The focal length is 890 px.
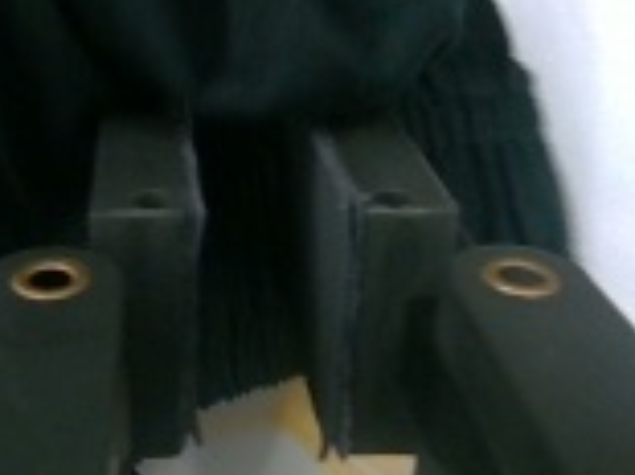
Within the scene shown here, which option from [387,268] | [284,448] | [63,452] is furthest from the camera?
[284,448]

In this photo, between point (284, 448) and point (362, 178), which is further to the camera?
point (284, 448)

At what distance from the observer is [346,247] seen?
83mm

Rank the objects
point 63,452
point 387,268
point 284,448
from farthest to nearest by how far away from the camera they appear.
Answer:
1. point 284,448
2. point 387,268
3. point 63,452

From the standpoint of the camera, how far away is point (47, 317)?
69 millimetres

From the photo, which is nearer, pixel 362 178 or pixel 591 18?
pixel 362 178

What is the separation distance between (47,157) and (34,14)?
0.019m

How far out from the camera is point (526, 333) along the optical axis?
7.0cm

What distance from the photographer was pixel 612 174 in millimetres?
137

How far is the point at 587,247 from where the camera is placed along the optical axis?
13.2 cm

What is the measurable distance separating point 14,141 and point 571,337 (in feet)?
0.239

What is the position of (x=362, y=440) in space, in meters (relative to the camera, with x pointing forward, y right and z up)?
(0.089, 0.004, -0.019)

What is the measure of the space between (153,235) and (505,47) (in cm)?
6.6

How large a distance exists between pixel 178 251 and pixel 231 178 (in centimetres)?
3.2

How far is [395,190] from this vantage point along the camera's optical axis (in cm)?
8.5

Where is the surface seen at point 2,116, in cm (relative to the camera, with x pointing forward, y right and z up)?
(10.9, -4.1, 1.5)

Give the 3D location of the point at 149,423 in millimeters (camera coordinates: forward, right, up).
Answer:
(88, -17, -18)

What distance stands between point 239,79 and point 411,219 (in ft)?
0.119

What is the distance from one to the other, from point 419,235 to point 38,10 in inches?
2.30

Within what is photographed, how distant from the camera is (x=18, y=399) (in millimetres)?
61

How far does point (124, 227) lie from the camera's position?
0.080m

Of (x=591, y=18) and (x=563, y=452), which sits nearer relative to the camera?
(x=563, y=452)

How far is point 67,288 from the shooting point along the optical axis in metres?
0.075
